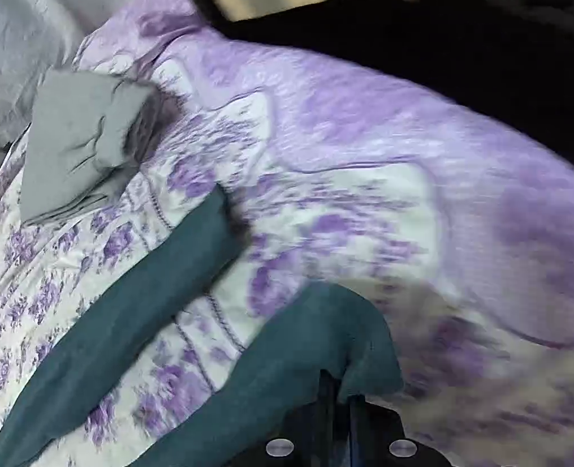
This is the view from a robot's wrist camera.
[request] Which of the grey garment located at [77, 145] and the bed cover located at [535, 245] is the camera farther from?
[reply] the grey garment
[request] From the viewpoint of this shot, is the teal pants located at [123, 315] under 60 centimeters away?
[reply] yes
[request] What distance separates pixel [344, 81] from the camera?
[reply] roughly 28.1 centimeters
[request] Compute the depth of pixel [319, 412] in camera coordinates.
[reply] roughly 8.7 centimeters
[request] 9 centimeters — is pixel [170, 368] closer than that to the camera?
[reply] no
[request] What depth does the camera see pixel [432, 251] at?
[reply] roughly 17.1 centimeters
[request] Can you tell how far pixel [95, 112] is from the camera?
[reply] roughly 37.9 centimeters
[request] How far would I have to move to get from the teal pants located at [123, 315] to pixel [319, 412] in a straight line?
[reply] roughly 21.2 centimeters
